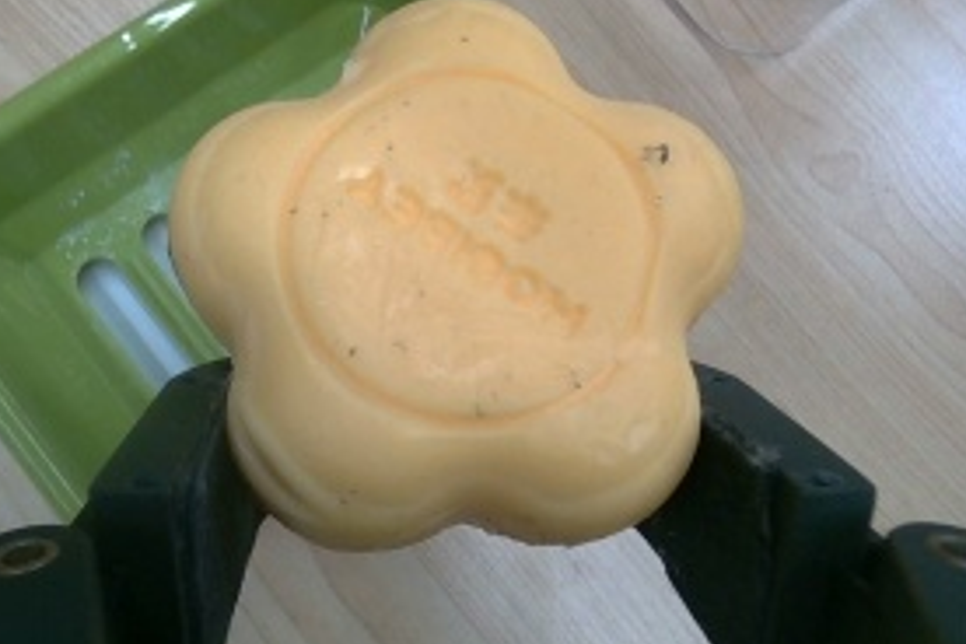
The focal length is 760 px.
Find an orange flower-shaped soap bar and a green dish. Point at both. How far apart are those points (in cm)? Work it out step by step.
Orange flower-shaped soap bar: pixel (453, 225), depth ≈ 6.3 cm
Green dish: pixel (26, 208), depth ≈ 15.6 cm
Gap across the image ≈ 8.6 cm
Depth gap = 15.6 − 6.3 = 9.3 cm
Total distance = √(gap across the image² + depth gap²) = √(8.6² + 9.3²) = 12.7 cm
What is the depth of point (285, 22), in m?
0.162
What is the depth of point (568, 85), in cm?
6.7
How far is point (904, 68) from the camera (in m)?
0.198
